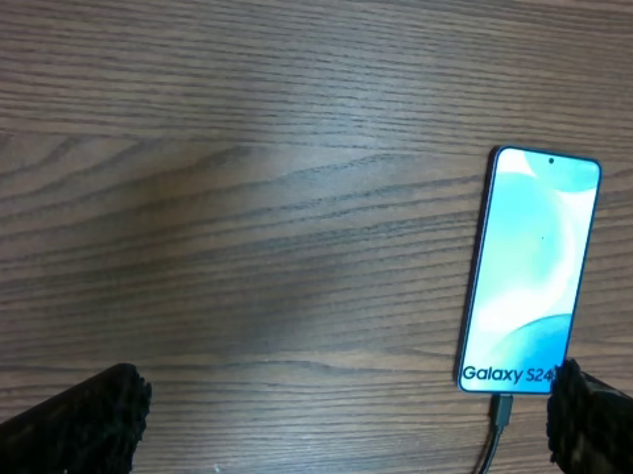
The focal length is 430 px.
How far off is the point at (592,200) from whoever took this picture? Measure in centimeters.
25.8 centimeters.

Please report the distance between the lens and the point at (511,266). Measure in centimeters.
25.9 centimeters.

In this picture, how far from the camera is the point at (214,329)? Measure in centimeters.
25.2 centimeters.

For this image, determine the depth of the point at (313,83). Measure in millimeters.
239 millimeters.

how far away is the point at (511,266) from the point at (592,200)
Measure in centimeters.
6.8 centimeters.

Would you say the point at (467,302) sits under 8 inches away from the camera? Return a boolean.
False

